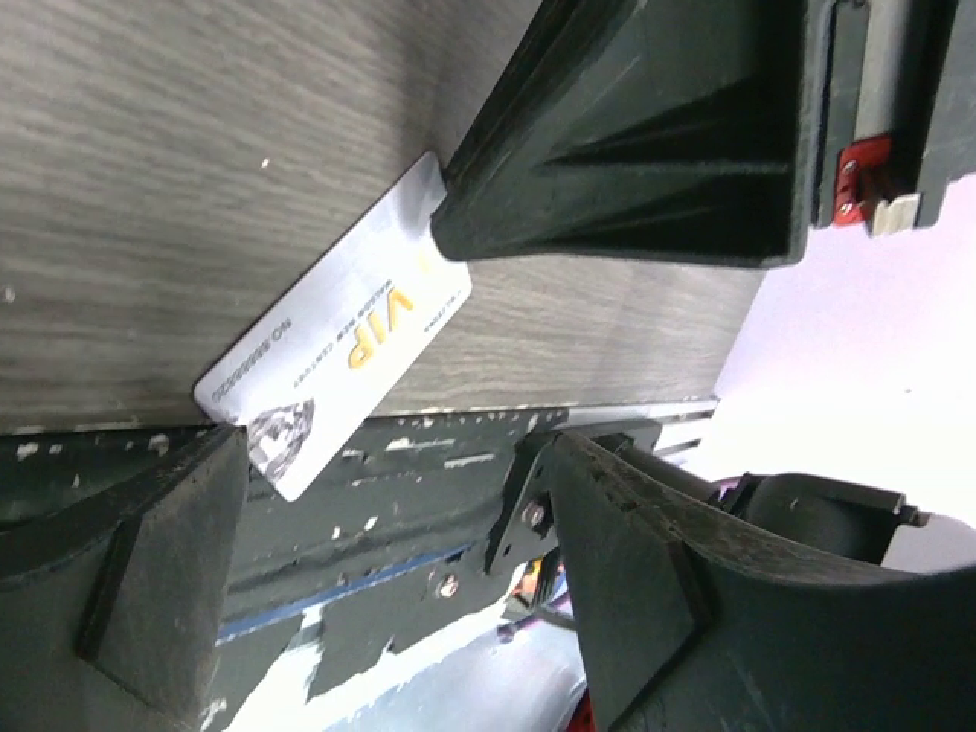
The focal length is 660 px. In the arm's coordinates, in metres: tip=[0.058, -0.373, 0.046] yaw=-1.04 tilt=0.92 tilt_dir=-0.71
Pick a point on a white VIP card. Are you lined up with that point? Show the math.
White VIP card: pixel (310, 369)
Going straight down, the gripper lands at: (298, 395)
Gap right in the picture ≈ 0.004 m
Gap up in the picture ≈ 0.006 m
Picture right, in the arm's axes = (cos(yaw), sin(yaw)) = (cos(-1.04), sin(-1.04)) = (0.506, -0.862)
Picture up, in the arm's axes = (-sin(yaw), cos(yaw)) = (0.862, 0.506)
Move = gap right × picture right + gap up × picture up = 0.004 × (0.506, -0.862) + 0.006 × (0.862, 0.506) = (0.007, 0.000) m
Target = tip + move = (0.058, -0.373) + (0.007, 0.000) = (0.065, -0.373) m
Length of the move = √(0.007² + 0.000²) = 0.007 m
Lined up (within 0.02 m)? 0.007 < 0.02, so yes
